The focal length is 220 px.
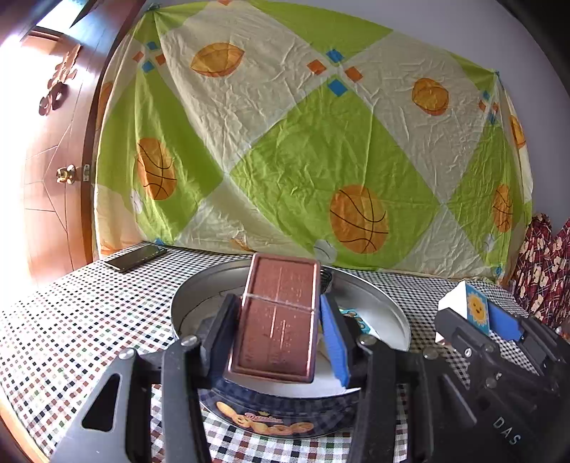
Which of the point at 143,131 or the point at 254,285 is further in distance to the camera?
the point at 143,131

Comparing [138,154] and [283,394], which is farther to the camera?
[138,154]

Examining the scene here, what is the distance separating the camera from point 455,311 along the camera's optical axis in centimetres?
10.5

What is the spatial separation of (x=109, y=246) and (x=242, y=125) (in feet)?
1.707

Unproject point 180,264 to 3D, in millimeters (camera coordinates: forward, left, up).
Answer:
(451, 220, -47)

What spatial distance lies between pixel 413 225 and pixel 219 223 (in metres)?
0.490

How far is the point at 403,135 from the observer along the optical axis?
1.365 feet

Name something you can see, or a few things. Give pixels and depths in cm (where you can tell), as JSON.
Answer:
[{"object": "flat brown metal case", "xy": [281, 285], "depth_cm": 12.3}, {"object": "cube", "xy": [467, 308]}, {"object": "round metal tin", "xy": [200, 289], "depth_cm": 28.6}, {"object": "phone", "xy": [137, 256], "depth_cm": 43.1}]

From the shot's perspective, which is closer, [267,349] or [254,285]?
[267,349]

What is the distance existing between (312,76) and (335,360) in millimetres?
544

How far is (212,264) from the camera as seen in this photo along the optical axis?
485 millimetres

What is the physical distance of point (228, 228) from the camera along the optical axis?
52.5cm

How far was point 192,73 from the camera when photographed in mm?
397

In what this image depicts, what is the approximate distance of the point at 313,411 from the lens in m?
0.114

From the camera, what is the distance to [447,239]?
47.4cm

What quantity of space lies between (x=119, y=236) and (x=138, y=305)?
40.3 centimetres

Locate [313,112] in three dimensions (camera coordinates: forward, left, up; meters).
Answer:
(0.420, -0.078, 0.293)

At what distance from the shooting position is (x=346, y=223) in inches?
19.13
